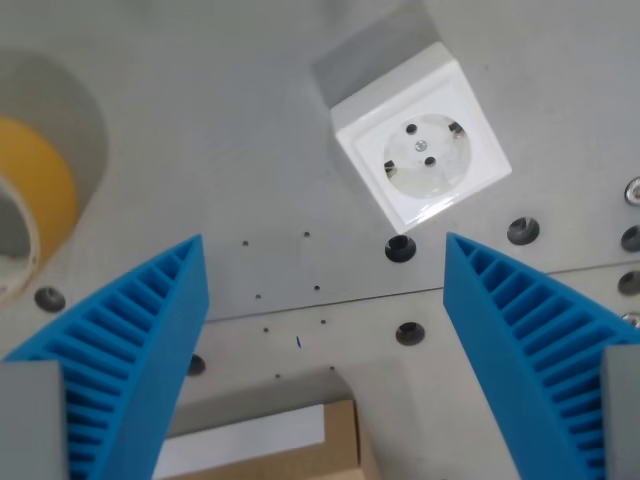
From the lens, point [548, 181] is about 333 millimeters away.
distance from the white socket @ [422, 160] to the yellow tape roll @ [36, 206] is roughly 185 millimeters
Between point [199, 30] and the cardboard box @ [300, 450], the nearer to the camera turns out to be point [199, 30].
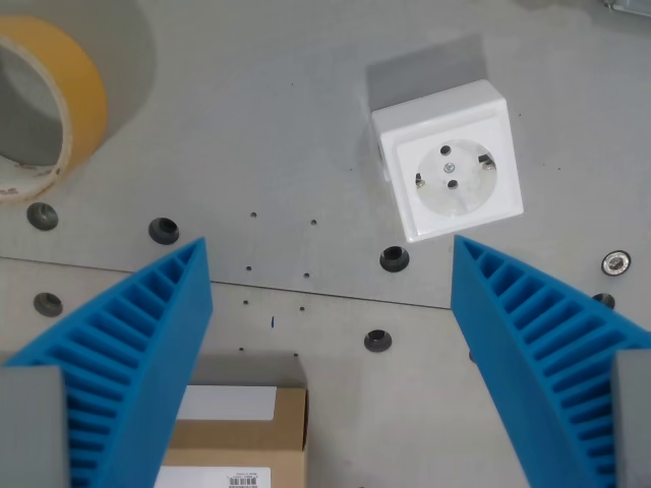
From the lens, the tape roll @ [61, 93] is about 285 millimeters away.
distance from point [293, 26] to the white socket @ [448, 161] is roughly 105 millimeters
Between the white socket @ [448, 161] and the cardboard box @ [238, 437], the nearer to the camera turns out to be the white socket.
